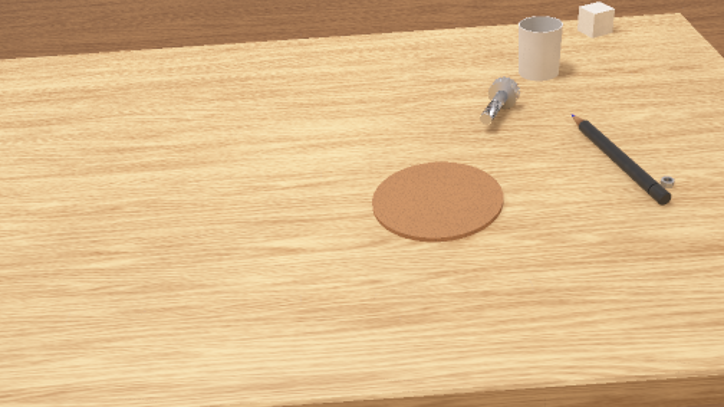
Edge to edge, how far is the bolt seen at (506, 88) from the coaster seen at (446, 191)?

6.1 centimetres

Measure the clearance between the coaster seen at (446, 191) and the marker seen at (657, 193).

9.9 centimetres

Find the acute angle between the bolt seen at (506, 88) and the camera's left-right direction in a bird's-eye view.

62°

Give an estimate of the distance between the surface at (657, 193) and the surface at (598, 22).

32.8 centimetres

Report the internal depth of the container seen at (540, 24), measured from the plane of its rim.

4.9 centimetres

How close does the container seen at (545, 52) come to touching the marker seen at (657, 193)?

8.6 centimetres

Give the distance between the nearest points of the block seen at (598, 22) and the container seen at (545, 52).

8.9 centimetres

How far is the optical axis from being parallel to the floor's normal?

55°

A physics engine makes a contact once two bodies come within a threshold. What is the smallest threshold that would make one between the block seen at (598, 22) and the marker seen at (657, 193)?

19.7 centimetres

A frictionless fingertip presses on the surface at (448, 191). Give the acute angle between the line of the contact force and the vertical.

0°

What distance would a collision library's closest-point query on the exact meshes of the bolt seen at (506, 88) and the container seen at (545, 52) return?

5.6 centimetres

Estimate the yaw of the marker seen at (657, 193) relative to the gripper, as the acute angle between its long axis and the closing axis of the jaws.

70°

